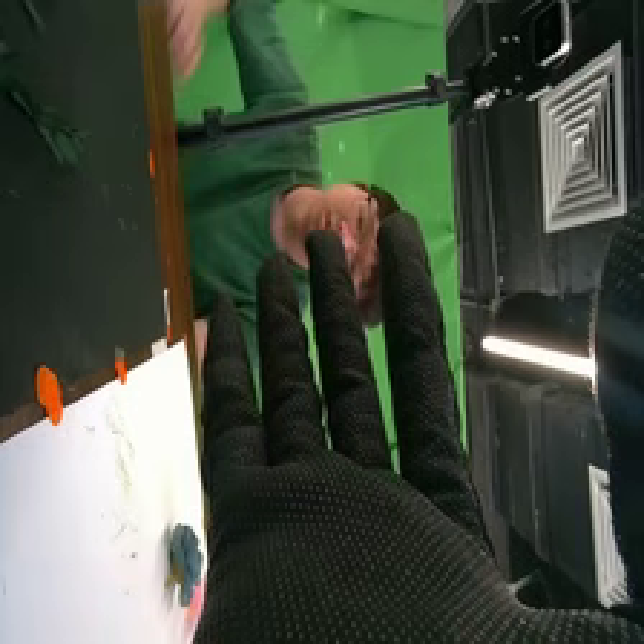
The camera sees pixel (536, 378) at a depth of 2.19 m.
The Euclidean distance from pixel (47, 280) to pixel (475, 320) measures 2.98 m.
Looking through the camera, pixel (501, 530) is about 2.56 m away.
The Euclidean distance from pixel (41, 484) to pixel (182, 231) measures 0.35 m.
Ranking pixel (41, 484) and pixel (182, 231) by depth, the farther comes out as pixel (182, 231).
Taking depth into account, pixel (536, 378) and pixel (504, 188) are 0.82 m apart.
Pixel (47, 280) has a depth from the camera of 0.20 m.
The z-distance from the camera to pixel (504, 188) is 2.43 m.
